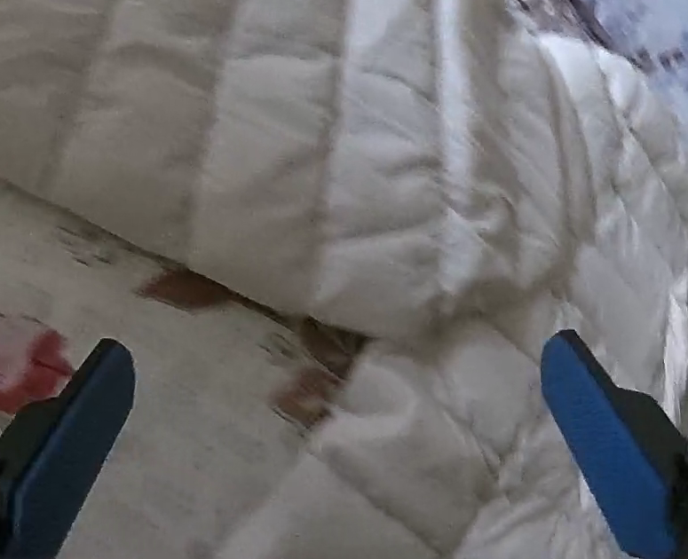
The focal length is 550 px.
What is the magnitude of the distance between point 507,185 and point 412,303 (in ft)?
0.222

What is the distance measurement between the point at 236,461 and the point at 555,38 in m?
0.280

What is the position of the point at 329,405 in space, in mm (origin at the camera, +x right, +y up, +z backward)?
(-5, -43, -186)

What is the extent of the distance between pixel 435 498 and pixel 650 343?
166mm

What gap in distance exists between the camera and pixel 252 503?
165 mm

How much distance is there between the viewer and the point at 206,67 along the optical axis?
0.544 feet

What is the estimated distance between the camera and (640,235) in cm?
28.0

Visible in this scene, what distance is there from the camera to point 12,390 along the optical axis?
13.3 cm

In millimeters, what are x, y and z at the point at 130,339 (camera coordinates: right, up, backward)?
(-63, -19, -154)

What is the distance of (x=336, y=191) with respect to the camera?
17.7 cm

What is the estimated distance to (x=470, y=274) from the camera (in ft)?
0.620

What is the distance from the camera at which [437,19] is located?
0.204 metres

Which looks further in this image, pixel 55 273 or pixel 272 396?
pixel 272 396

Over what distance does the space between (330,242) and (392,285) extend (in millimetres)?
25

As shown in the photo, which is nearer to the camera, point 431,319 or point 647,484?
point 647,484

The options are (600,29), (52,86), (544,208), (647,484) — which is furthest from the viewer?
(600,29)

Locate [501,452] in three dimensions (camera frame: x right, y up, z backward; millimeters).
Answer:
(58, -67, -196)

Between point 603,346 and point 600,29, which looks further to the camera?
point 600,29

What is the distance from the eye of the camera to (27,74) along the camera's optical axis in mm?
140

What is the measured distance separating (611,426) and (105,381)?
0.293ft

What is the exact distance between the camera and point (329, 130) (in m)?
0.180

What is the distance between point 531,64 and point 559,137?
3.9 centimetres

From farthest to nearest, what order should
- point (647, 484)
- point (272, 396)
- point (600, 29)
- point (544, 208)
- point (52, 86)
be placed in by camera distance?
point (600, 29) → point (544, 208) → point (272, 396) → point (52, 86) → point (647, 484)
